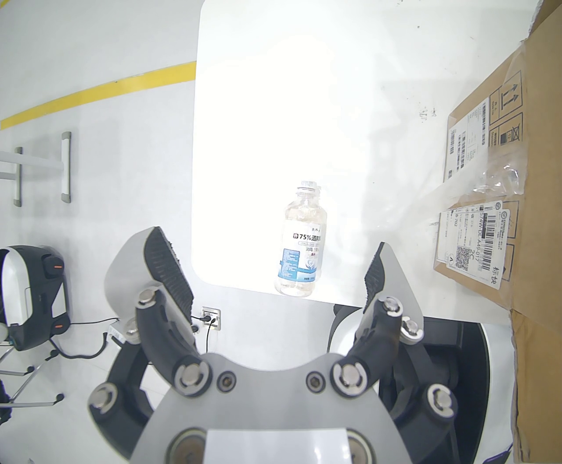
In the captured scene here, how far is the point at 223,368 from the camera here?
0.06 meters

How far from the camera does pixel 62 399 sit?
1564 mm

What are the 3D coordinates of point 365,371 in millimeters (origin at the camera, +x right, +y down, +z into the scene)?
(28, 41, 61)

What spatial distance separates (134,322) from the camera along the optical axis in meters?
0.08

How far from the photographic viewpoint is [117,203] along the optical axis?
1247mm

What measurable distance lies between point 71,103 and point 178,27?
0.92m

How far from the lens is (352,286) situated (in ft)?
1.17

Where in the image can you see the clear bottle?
(303, 247)

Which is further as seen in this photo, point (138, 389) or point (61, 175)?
point (61, 175)

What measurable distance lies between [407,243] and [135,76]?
1.61 meters

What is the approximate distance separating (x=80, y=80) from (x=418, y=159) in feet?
6.59

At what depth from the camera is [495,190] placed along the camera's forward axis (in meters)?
0.20

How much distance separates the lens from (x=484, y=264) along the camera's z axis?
0.670 feet

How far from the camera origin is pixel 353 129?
1.101ft

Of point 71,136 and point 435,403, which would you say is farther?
point 71,136

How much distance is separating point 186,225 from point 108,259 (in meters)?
0.64

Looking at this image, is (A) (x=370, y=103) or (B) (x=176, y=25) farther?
(B) (x=176, y=25)

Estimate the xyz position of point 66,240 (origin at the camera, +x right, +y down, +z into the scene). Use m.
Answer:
(-1.459, 0.042, 1.397)
